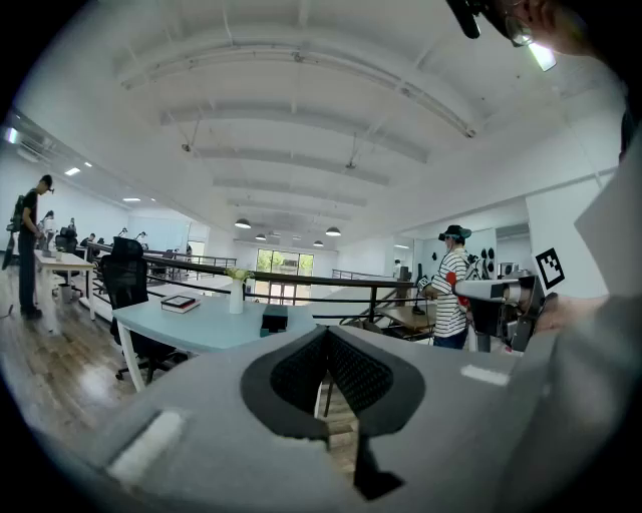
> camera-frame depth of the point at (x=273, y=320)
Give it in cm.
About 84cm from the camera.
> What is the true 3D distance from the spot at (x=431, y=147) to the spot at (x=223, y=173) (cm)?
569cm
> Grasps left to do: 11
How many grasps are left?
11 grasps
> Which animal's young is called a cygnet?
A swan
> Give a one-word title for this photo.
Workspace
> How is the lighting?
The room is brightly lit, while the corners of the image are black.
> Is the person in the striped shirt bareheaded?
No, that person is wearing a dark hat.
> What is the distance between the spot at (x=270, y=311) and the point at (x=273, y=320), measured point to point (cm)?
That's roughly 9cm.
